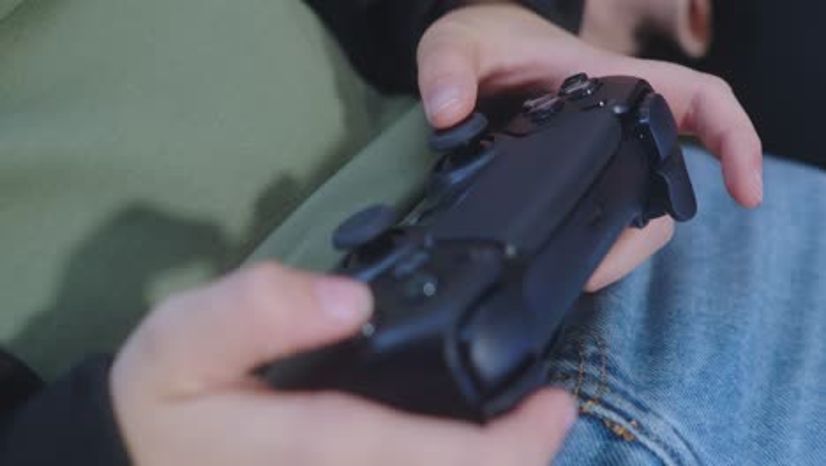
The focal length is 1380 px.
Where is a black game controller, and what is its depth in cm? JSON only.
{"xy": [500, 248], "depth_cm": 37.0}
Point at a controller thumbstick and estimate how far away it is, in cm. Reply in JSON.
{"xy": [364, 226], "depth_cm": 38.6}
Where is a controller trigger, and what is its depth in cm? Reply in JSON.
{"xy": [675, 189], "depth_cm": 46.5}
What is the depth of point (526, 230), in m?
0.38
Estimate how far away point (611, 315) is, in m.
0.49
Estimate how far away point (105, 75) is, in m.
0.48
